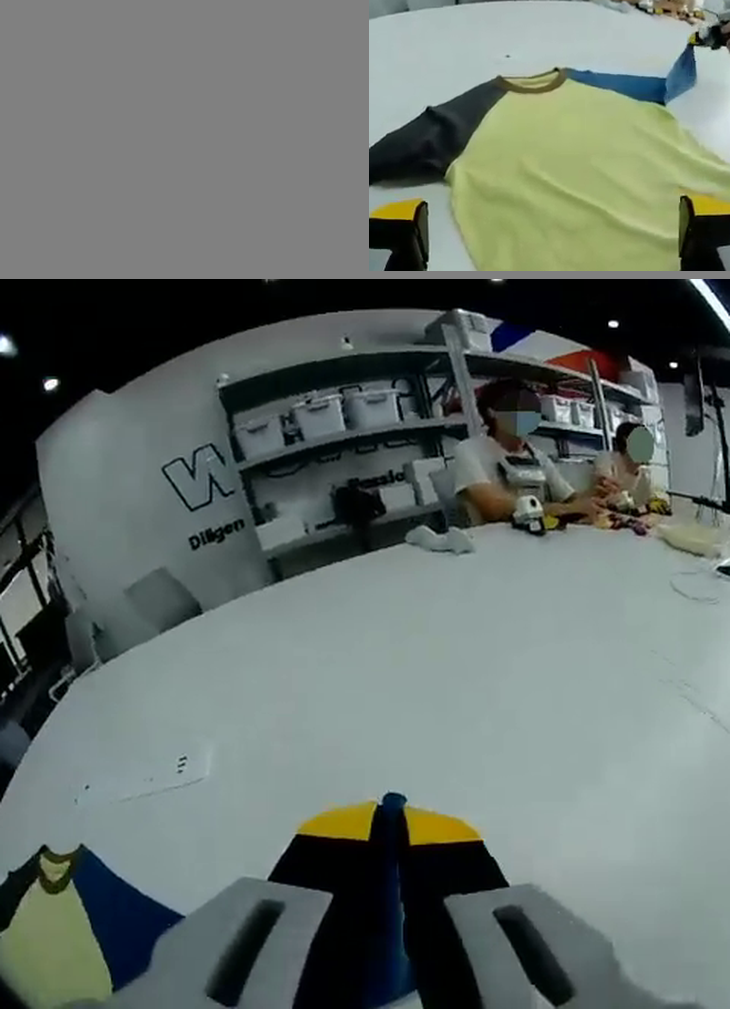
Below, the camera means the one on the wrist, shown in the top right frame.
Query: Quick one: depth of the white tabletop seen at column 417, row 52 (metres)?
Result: Approximately 0.464 m.
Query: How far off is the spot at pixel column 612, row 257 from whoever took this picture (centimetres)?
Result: The depth is 19.7 cm.
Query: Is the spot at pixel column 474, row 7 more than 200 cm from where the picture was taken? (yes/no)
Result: no
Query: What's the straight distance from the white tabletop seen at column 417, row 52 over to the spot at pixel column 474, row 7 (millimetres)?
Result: Roughly 476 mm in a straight line.
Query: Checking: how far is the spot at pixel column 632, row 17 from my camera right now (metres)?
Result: Roughly 0.972 m from the viewpoint.
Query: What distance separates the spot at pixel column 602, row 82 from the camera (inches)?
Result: Maybe 17.0 in.
